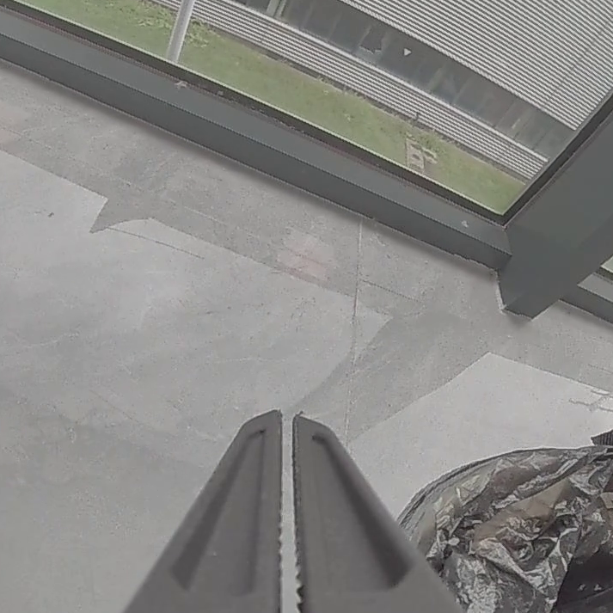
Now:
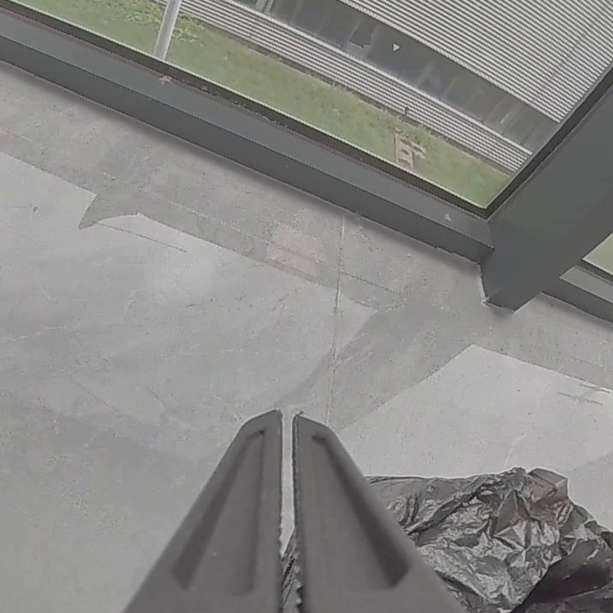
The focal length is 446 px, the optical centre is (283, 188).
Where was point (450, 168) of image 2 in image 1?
[462, 173]
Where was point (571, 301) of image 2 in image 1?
[587, 308]
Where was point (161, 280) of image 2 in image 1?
[178, 287]
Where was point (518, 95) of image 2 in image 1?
[531, 100]
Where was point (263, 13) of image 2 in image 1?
[274, 18]
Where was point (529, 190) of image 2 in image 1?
[545, 197]
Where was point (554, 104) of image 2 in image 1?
[568, 110]
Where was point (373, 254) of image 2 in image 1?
[390, 261]
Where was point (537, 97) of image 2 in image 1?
[550, 103]
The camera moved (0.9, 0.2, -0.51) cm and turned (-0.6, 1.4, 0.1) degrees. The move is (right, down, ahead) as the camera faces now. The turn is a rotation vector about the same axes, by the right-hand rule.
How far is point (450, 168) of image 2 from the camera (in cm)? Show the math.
In image 1: (462, 173)
Lens distortion: too large to triangulate
Depth ≈ 71.6 cm
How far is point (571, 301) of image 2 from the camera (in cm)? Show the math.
In image 1: (587, 308)
Lens distortion: too large to triangulate
Depth ≈ 74.1 cm
